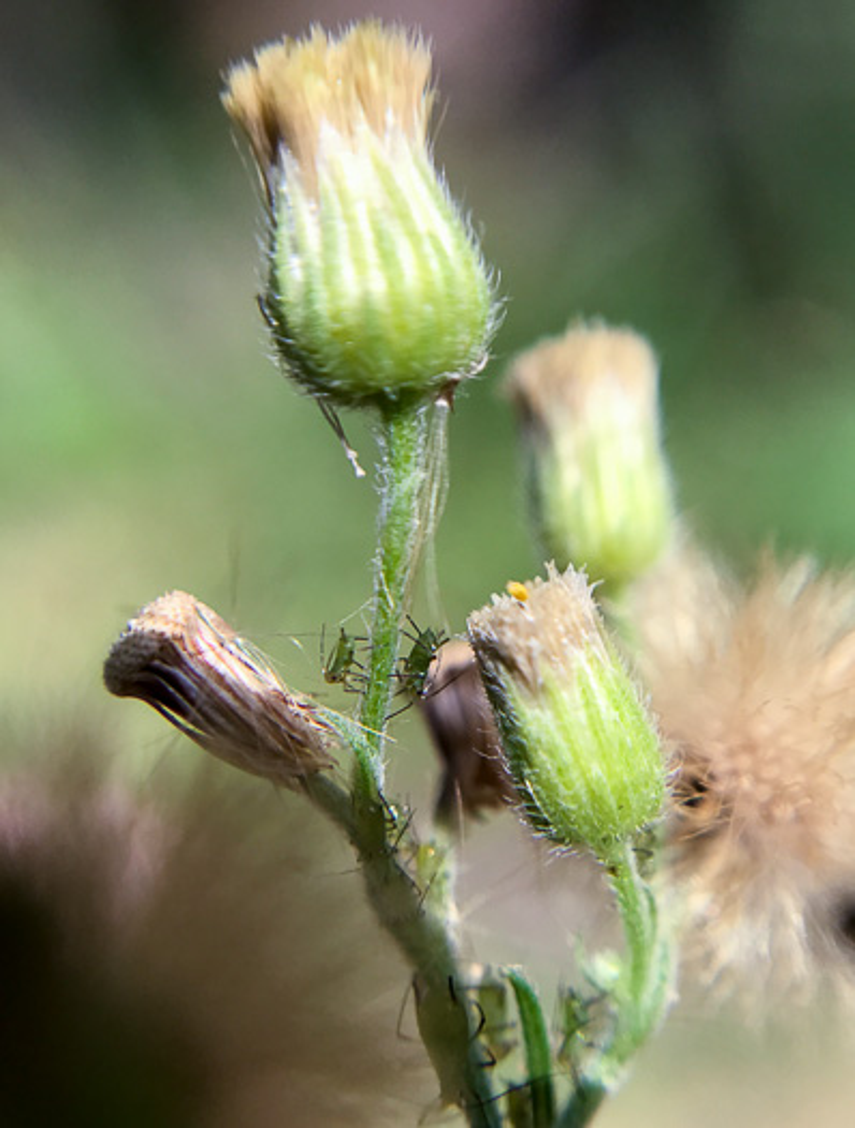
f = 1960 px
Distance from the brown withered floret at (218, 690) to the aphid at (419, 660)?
0.6 cm.
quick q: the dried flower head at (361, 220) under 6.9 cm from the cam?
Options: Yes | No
Yes
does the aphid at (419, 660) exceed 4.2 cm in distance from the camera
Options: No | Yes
Yes
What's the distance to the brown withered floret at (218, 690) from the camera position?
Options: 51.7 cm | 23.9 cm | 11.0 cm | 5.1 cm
5.1 cm
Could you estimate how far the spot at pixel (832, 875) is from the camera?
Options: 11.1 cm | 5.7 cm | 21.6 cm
5.7 cm
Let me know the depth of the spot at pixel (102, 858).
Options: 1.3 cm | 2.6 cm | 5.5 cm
5.5 cm
